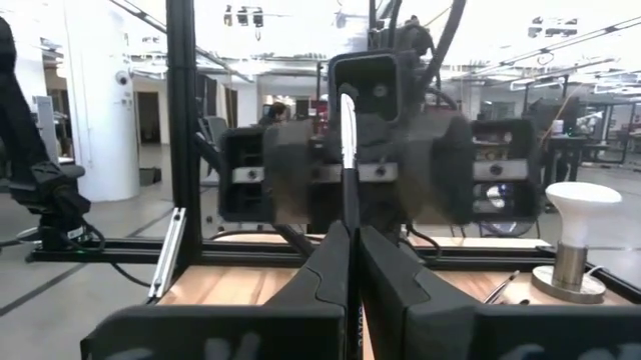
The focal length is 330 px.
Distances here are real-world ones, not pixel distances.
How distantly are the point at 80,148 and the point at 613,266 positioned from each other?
16.939ft

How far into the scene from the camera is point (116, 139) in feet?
12.025

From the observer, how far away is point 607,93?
14.215 feet

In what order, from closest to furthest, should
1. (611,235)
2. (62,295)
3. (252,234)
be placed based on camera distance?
(252,234) < (62,295) < (611,235)

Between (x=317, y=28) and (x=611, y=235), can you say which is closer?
(x=611, y=235)

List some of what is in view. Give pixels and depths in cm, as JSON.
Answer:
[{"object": "thin silvery brush", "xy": [348, 141], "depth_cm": 11.2}]

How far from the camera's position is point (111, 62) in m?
3.575

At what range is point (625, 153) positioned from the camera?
422.8 cm

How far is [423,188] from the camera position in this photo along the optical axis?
161 millimetres

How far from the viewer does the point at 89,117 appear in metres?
3.519

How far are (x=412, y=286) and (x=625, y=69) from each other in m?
5.997

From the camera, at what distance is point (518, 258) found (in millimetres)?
616

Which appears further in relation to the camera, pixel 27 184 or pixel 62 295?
pixel 62 295

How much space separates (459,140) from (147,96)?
523.9cm

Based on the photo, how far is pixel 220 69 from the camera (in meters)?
4.736

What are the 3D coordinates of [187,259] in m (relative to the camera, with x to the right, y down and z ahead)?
(-0.236, 0.138, 0.574)

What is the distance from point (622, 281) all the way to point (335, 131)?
0.618m

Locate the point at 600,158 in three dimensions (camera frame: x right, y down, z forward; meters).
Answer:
(3.709, -0.308, 4.286)
